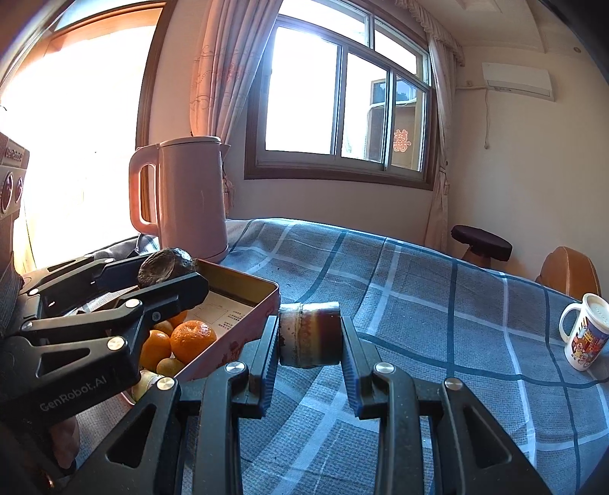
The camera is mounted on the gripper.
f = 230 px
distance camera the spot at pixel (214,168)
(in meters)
Estimated at 0.357 meters.
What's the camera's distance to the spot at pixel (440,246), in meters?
Estimated at 2.107 meters.
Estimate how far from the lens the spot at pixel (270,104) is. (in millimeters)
I'd say 1060 millimeters.
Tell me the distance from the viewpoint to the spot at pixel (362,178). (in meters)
Estimated at 1.500 meters.
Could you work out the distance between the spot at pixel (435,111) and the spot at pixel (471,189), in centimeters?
The distance is about 86.3 centimeters.
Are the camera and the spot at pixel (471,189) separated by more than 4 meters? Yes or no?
No
